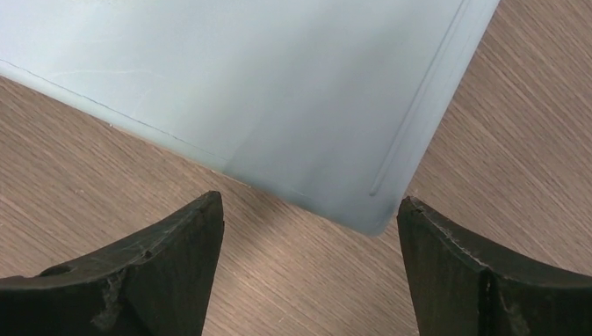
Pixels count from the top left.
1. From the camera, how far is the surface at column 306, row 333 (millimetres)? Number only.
247
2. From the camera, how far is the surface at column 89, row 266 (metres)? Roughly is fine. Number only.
0.08
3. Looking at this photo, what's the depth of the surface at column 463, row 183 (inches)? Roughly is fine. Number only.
9
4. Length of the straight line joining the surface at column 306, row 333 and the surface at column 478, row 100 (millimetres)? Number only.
184
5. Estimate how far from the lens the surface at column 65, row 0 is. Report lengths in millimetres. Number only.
132
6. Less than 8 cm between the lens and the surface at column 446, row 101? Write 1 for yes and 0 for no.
0
